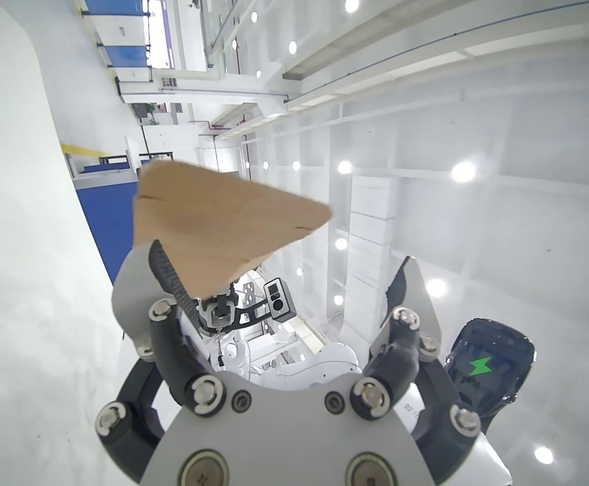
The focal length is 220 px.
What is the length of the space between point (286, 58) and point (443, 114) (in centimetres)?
395.4

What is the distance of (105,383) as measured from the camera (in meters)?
0.344

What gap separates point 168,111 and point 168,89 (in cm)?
145.0

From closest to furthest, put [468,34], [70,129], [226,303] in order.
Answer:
1. [226,303]
2. [70,129]
3. [468,34]

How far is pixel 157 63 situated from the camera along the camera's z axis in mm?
4828

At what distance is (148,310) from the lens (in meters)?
0.080

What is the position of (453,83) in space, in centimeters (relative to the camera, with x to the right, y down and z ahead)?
(318.2, -315.5, 391.2)

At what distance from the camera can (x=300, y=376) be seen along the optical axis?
1.834ft

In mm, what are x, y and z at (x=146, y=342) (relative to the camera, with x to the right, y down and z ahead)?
(-51, 34, 78)

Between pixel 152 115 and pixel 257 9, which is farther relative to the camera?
pixel 152 115

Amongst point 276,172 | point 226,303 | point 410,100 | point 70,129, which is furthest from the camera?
point 276,172

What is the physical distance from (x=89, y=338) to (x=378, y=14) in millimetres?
5823

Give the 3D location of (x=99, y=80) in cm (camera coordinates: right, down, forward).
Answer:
(-315.3, -283.0, 340.4)

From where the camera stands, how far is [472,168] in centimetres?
392.2

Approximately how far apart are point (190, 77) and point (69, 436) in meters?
7.007

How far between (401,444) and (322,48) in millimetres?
6519

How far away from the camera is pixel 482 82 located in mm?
3561

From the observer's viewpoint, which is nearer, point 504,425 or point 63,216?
point 63,216

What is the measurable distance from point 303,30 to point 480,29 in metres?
3.469

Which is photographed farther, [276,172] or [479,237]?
[276,172]

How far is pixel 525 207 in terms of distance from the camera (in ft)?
11.067

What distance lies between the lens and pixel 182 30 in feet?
16.711

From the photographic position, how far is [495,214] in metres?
3.725
